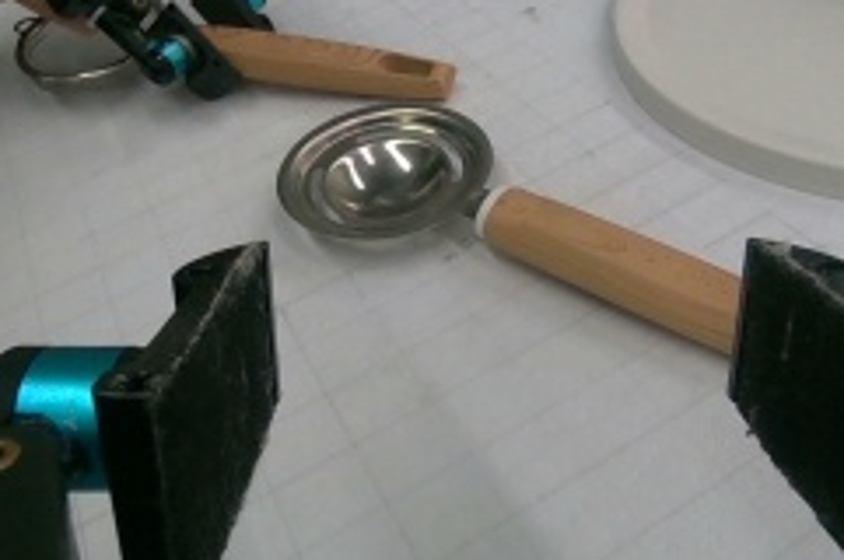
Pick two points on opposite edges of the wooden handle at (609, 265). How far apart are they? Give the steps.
Actual size ≈ 2.0 cm
Endpoints: (596, 297), (625, 230)
Size in pixels = √((625 - 596)² + (297 - 230)²) = 73 px
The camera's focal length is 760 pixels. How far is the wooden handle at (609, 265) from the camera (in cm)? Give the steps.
Depth = focal length · actual size / size in pixels = 760 · 2.0 / 73 = 20.8 cm
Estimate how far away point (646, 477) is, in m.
0.180
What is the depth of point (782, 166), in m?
0.236
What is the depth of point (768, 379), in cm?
9.8
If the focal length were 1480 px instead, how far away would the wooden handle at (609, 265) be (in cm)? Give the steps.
Depth = focal length · actual size / size in pixels = 1480 · 2.0 / 73 = 40.5 cm
